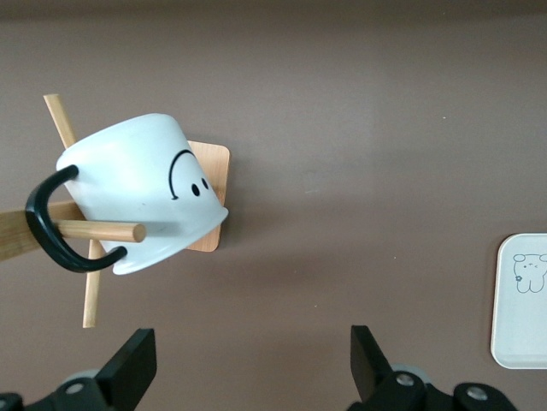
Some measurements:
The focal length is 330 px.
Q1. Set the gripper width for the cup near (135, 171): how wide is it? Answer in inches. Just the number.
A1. 4.3

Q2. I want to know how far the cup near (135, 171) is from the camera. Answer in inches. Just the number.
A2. 8.4

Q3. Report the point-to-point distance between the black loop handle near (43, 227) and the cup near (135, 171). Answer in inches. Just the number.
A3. 2.4

